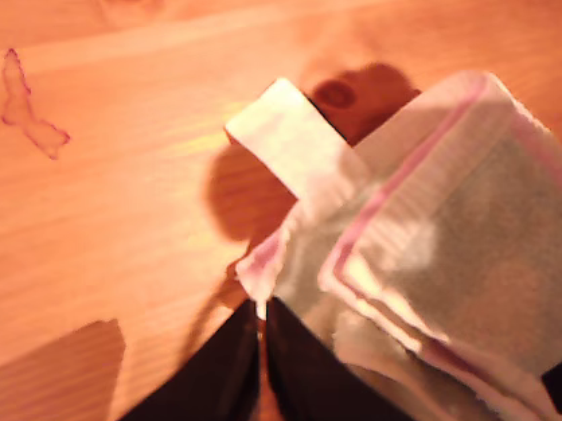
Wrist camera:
(1) Depth estimate for the spot at (338, 280), please. Reply in plain English.
Solution: Estimated at 0.178m.
(2) Depth estimate for the spot at (387, 367), please. Reply in plain English.
Solution: Estimated at 0.184m.
(3) Depth-wise, how much farther is the spot at (296, 156) than the spot at (246, 305)? Reply in plain English.
Solution: 0.089m behind.
(4) How far are the spot at (74, 198) and the spot at (338, 280) from each other? Reply in plain English.
Solution: Around 0.088m.
(5) What depth does the camera see the spot at (178, 183) at? Reply in plain English.
Solution: Around 0.204m.
